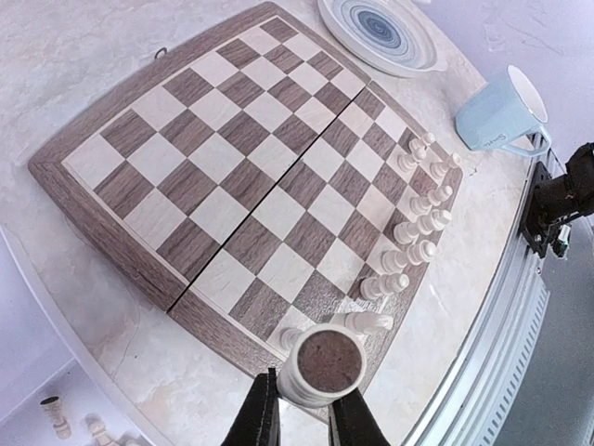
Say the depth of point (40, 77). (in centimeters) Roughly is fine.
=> 20 cm
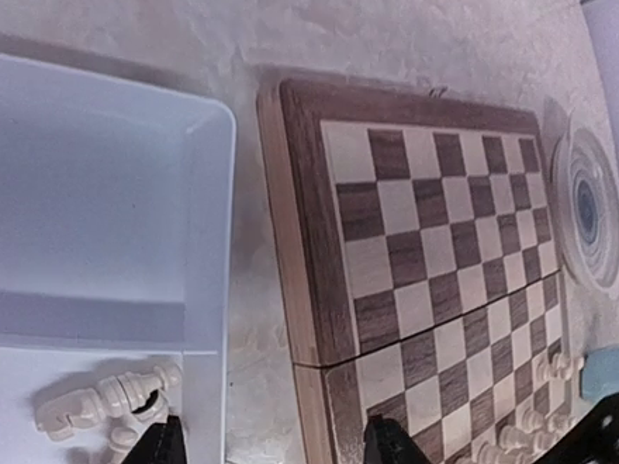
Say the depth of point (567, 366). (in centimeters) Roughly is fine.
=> 40 cm
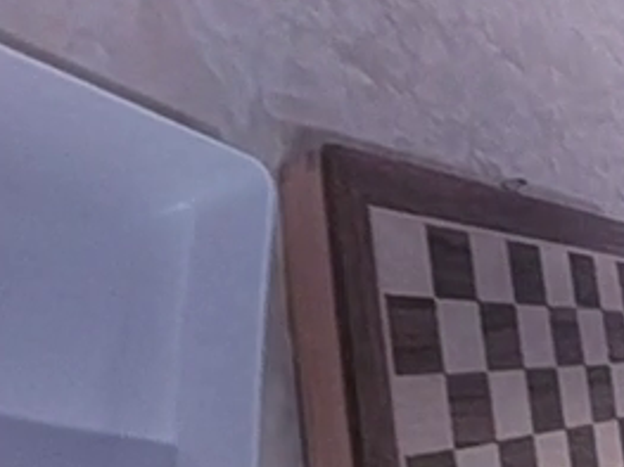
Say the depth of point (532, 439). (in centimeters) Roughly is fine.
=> 35 cm
